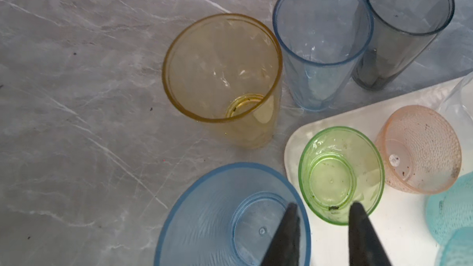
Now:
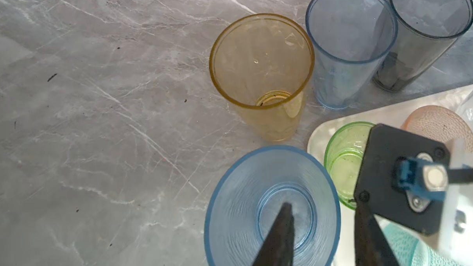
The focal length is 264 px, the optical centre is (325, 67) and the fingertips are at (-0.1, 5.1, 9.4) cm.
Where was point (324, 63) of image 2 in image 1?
[295, 66]
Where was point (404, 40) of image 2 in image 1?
[381, 36]
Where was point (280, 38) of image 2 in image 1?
[246, 39]
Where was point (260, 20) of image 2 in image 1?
[221, 22]
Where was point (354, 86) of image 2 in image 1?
[330, 87]
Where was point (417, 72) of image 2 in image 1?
[398, 69]
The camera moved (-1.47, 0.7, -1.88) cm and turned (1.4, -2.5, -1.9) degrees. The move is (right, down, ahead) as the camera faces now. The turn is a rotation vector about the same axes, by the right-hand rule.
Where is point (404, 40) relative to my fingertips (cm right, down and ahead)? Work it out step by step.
Same point in image 1: (381, 36)
Lens distortion: small
Corrected for the turn = (381, 36) rotated by (-1.4, 2.5, 1.9) degrees = (394, 44)
Parallax in x = 394 - 404 = -10 px
Pixels from centre = 394 - 325 = 69 px
Depth = (focal length * move right - pixels from centre * move ahead) / parallax = (264 * (-1.47) - 69 * (-1.88)) / (-10) = (-388.08 - (-129.72)) / (-10) = -258.36 / (-10) = 25.8 cm
Right of the camera = (x - centre x) * depth / focal length = (404 - 325) * 25.8 / 264 = 7.7 cm
Down from the camera = (y - centre y) * depth / focal length = (40 - 67) * 25.8 / 264 = -2.6 cm
Offset = (right, down, depth) - fingertips = (7.7, -2.6, 25.8) - (-0.1, 5.1, 9.4) = (7.8, -7.7, 16.4) cm
Between the fingers? no
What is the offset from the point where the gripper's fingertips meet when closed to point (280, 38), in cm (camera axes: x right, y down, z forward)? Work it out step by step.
Same point in image 1: (246, 39)
Lens distortion: small
Corrected for the turn = (246, 39) rotated by (-1.4, 2.5, 1.9) degrees = (259, 43)
Parallax in x = 259 - 280 = -21 px
Pixels from centre = 259 - 325 = -66 px
Depth = (focal length * move right - pixels from centre * move ahead) / parallax = (264 * (-1.47) - (-66) * (-1.88)) / (-21) = (-388.08 - 124.08) / (-21) = -512.16 / (-21) = 24.4 cm
Right of the camera ≈ -4.2 cm
Down from the camera ≈ -2.5 cm
Offset = (right, down, depth) - fingertips = (-4.2, -2.5, 24.4) - (-0.1, 5.1, 9.4) = (-4.1, -7.6, 15.0) cm
Between the fingers? no
